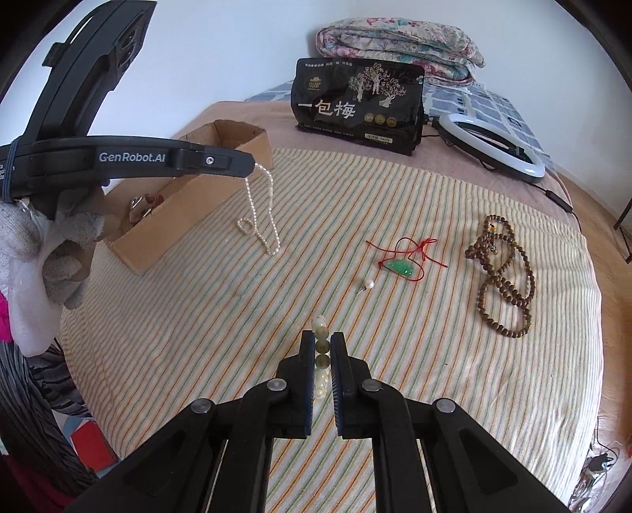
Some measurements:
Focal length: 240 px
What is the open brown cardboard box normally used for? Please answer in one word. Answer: Storage
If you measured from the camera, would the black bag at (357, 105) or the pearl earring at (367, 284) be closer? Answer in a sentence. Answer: The pearl earring is closest.
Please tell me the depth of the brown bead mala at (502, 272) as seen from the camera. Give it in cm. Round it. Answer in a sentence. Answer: I'd estimate 20 cm.
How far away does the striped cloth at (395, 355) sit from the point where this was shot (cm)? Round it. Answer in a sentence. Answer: It's roughly 18 cm from the lens.
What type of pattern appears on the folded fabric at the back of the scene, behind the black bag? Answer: The folded fabric has a multicoloured floral pattern.
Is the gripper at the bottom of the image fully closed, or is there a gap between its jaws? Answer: The gripper is slightly open, with a gap between its jaws.
